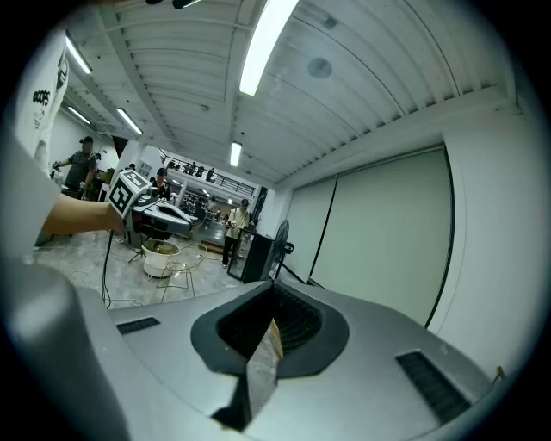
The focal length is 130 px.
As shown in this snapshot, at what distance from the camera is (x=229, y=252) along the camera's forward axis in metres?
3.090

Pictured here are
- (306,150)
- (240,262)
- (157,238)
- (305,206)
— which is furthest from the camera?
(305,206)

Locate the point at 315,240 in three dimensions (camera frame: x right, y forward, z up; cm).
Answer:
(71.8, 231.5, -39.0)

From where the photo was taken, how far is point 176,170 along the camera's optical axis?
435.9cm

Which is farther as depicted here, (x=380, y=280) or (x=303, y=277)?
(x=303, y=277)

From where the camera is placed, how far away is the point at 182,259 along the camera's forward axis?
219.4 centimetres

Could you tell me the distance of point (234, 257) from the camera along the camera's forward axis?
105.88 inches

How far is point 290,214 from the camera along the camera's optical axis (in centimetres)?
354.9

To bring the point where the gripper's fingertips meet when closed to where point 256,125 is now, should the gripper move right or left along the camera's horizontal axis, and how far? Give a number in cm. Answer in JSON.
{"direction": "left", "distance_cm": 33.3}

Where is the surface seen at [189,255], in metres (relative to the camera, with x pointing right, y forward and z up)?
(-1.883, 2.487, -0.783)

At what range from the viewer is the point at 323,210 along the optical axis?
237.3 centimetres

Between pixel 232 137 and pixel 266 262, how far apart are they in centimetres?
261.8

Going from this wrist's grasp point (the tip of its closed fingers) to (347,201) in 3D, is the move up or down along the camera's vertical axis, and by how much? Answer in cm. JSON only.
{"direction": "up", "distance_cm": 32.7}

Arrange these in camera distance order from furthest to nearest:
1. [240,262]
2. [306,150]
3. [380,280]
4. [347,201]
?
[240,262] > [306,150] > [347,201] > [380,280]

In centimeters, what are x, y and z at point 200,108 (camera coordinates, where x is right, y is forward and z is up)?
(-134.8, 169.2, 197.4)

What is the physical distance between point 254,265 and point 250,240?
1.707 ft

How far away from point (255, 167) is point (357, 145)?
2.902 metres

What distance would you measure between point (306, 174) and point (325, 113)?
1.553 meters

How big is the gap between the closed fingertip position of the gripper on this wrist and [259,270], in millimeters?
2480

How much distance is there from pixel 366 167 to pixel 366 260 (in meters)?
1.344

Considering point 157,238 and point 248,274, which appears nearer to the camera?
point 157,238

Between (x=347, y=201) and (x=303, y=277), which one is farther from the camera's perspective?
(x=303, y=277)

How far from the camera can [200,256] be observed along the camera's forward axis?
8.637 feet

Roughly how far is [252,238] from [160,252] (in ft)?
5.260

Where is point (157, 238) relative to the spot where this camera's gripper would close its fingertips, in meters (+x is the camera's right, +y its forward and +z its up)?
(-0.290, 0.153, 0.006)

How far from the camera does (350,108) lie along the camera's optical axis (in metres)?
1.186

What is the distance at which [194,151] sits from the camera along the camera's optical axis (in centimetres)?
348.4
